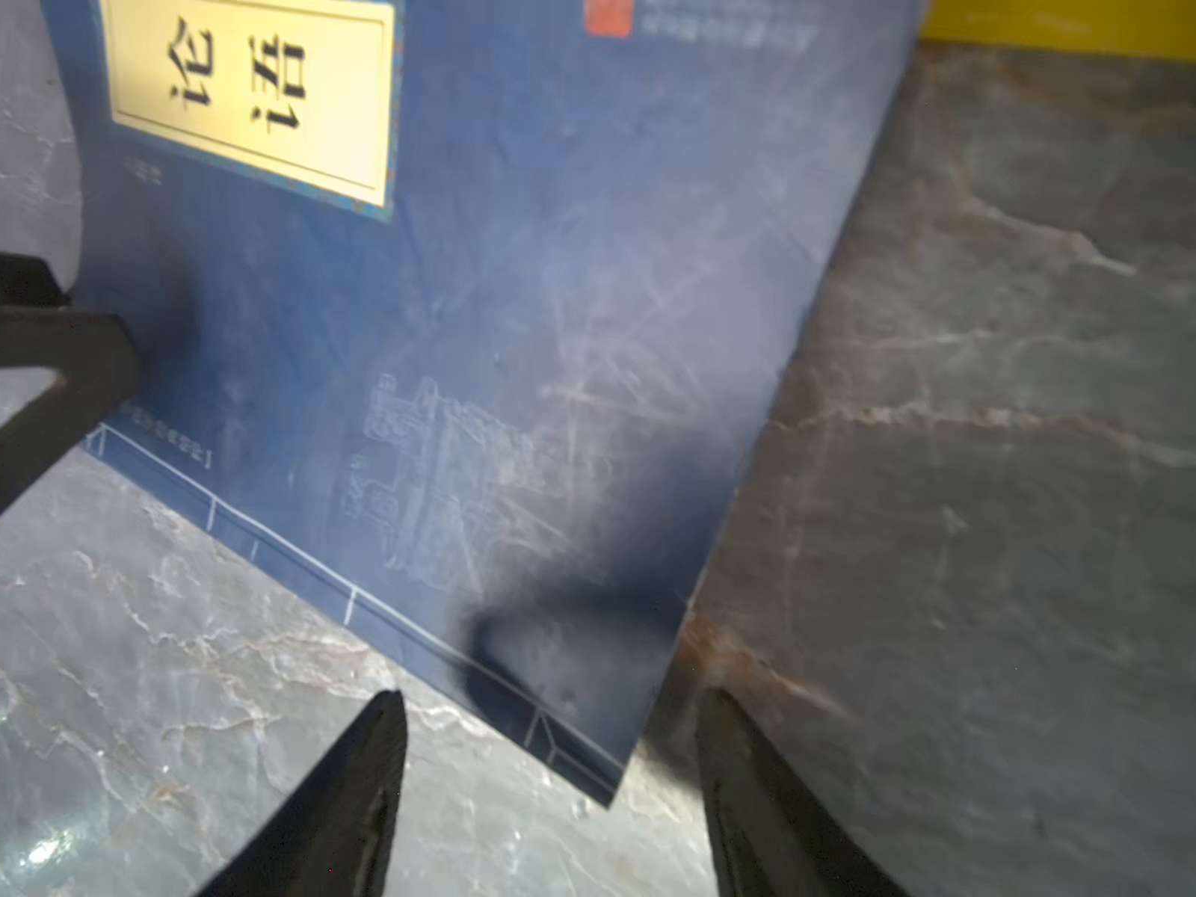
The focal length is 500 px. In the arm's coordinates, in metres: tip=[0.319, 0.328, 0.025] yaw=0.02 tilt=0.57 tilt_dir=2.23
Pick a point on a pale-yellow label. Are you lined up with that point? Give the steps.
Pale-yellow label: at (255, 82)
Where the gripper would land: (555, 713)
Error right in the image ≈ -0.063 m
Error up in the image ≈ 0.117 m
Image right, in the arm's axes = (cos(yaw), sin(yaw)) = (cos(0.02), sin(0.02)) = (1.000, 0.020)
Image up, in the arm's axes = (-sin(yaw), cos(yaw)) = (-0.020, 1.000)
Move = error right * image right + error up * image up = -0.063 * (1.000, 0.020) + 0.117 * (-0.020, 1.000) = (-0.065, 0.116) m
Target = tip + move = (0.319, 0.328) + (-0.065, 0.116) = (0.254, 0.444) m
Length of the move = sqrt((-0.065)^2 + 0.116^2) = 0.133 m
Lined up (within 0.02 m)? 0.133 >= 0.02, so no
